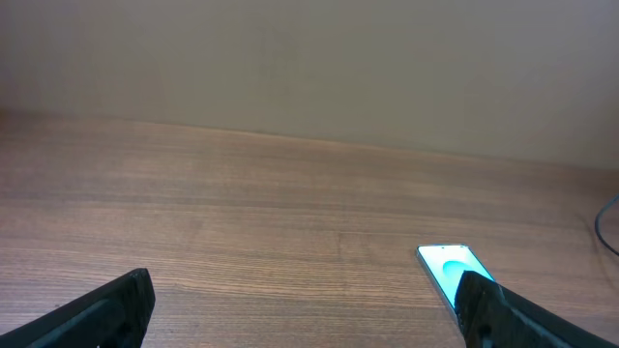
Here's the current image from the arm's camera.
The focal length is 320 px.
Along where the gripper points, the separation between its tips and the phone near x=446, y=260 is 20.8 cm.
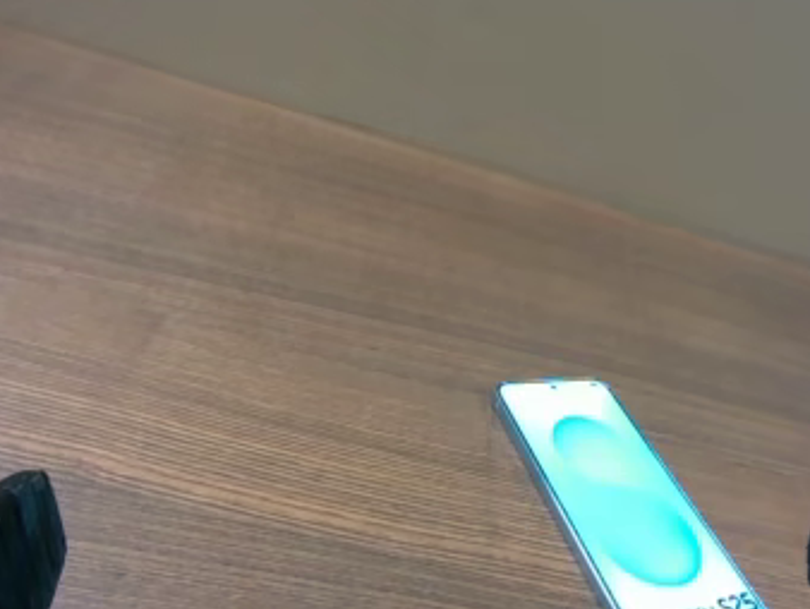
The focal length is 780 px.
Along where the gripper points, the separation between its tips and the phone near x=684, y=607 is 14.3 cm.
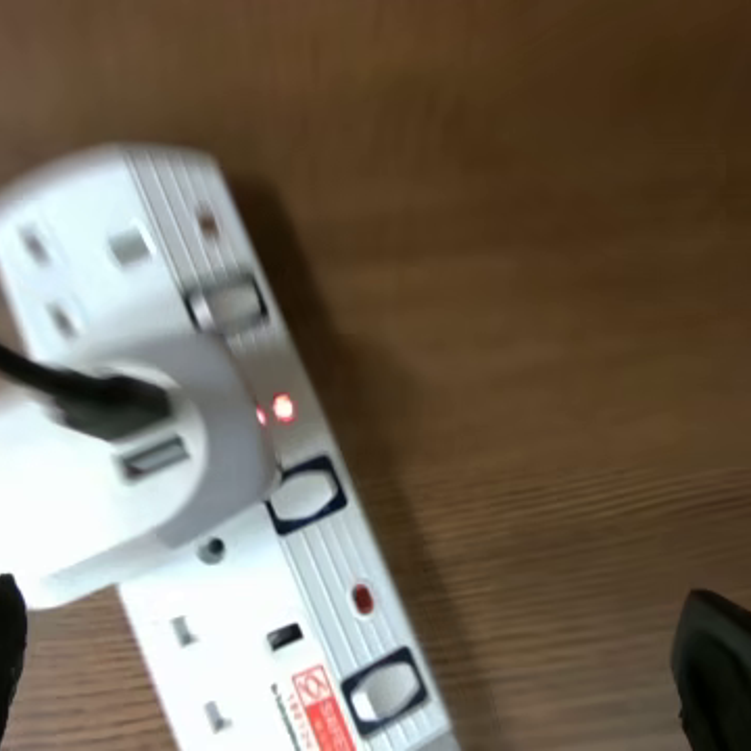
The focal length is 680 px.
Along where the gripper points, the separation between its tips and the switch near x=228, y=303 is 10.2 cm.
